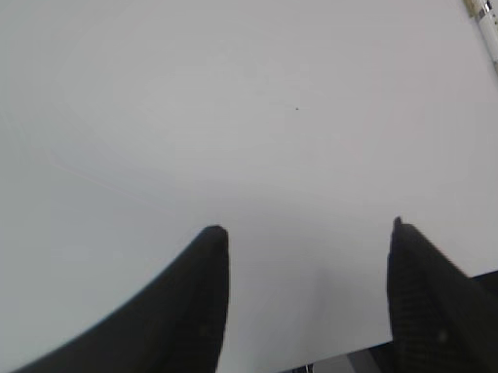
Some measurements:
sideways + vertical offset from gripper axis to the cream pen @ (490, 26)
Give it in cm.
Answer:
Go 12.2 centimetres right and 2.4 centimetres up.
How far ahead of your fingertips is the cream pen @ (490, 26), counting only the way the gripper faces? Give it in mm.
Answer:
That'd be 223 millimetres.
